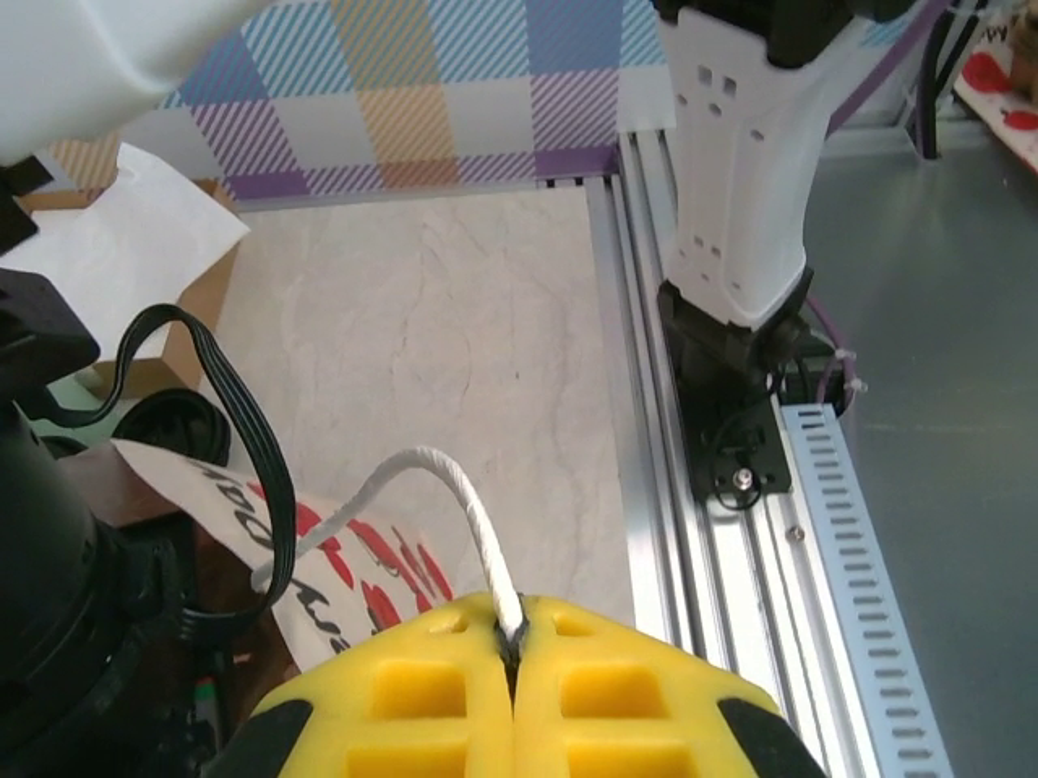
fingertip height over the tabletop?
35 cm
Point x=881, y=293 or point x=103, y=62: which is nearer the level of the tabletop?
point x=881, y=293
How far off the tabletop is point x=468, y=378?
0 cm
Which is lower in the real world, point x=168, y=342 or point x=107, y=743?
point x=168, y=342
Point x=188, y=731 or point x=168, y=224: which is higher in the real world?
point x=188, y=731
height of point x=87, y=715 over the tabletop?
31 cm
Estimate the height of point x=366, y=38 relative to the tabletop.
12 cm
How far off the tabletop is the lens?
45 cm
